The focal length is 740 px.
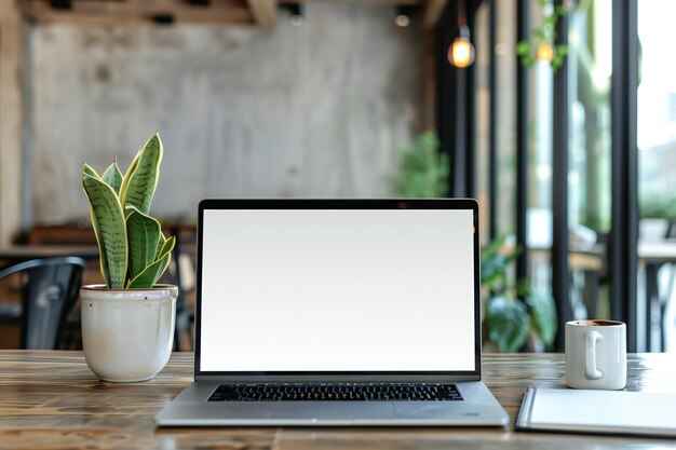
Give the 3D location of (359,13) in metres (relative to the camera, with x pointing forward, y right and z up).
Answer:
(7.21, 0.20, 2.06)

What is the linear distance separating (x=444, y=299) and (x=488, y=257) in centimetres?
285

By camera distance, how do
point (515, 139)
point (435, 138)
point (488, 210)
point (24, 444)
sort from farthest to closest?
point (435, 138) > point (488, 210) > point (515, 139) > point (24, 444)

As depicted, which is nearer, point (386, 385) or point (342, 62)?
point (386, 385)

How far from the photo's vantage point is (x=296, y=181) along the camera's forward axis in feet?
23.4

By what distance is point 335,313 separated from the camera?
112 centimetres

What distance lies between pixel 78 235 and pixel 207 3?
7.42 feet

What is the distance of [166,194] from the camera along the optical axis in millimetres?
7039

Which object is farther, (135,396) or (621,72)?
(621,72)

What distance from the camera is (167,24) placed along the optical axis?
6.65 meters

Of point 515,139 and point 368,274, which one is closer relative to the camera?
point 368,274

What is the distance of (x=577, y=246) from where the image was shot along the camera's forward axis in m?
3.30

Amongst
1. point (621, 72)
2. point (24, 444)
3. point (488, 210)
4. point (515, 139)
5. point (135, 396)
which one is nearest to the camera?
point (24, 444)

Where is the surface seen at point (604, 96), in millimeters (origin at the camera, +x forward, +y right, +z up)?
(2959, 1060, 512)

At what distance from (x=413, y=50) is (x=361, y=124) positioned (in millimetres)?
887

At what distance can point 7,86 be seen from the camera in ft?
20.7

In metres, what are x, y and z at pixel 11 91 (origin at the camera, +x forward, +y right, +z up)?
(6.39, -2.81, 1.15)

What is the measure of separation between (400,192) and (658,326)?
3.90 m

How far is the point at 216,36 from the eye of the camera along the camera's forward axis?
7.16 m

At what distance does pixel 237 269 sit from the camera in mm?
1133

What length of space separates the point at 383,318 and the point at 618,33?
2091mm

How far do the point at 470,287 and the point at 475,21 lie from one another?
4.80m

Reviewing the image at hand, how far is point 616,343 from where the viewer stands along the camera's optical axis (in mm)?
1070
